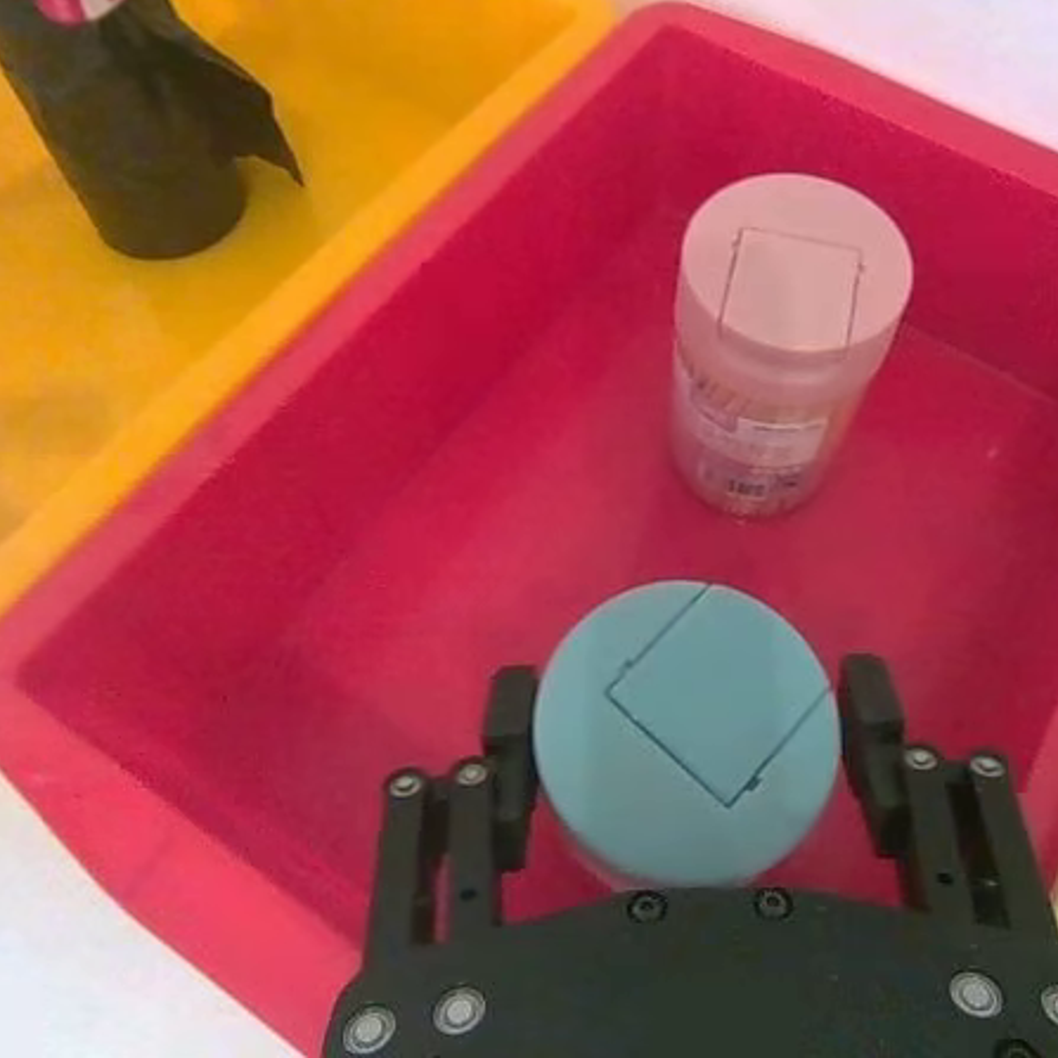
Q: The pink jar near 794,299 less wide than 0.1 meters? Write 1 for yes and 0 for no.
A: 1
